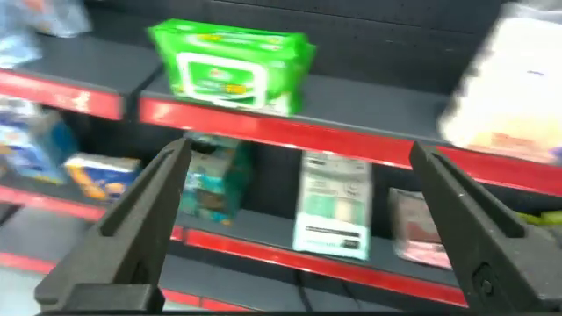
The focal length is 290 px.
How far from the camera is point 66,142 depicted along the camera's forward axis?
704 mm

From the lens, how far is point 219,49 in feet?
1.140

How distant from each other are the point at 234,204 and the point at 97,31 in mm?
449

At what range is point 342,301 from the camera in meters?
0.892

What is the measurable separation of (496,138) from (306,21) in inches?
15.63

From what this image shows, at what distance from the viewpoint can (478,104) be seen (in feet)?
1.167

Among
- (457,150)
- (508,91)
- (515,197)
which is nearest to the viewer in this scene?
(508,91)

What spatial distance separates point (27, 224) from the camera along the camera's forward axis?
0.991 meters

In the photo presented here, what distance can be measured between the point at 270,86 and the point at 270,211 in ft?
1.410

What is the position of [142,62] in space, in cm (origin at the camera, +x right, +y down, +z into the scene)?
(-23.1, -16.3, 47.8)

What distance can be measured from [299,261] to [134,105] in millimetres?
464

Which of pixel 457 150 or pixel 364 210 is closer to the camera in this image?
pixel 457 150

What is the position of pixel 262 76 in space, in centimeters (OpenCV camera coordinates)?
(-2.5, -10.4, 35.7)

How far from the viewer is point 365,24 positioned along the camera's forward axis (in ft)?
1.856

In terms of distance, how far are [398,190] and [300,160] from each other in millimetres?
278

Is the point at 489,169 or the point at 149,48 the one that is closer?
the point at 489,169

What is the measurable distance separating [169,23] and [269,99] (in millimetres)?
167

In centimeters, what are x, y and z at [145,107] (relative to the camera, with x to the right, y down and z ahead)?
(-20.2, -7.9, 42.6)

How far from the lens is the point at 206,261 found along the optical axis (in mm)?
944

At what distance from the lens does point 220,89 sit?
0.378 meters

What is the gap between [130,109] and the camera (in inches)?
16.79

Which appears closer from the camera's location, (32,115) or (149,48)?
(149,48)

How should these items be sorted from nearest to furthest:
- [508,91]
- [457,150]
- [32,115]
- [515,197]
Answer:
[508,91]
[457,150]
[32,115]
[515,197]
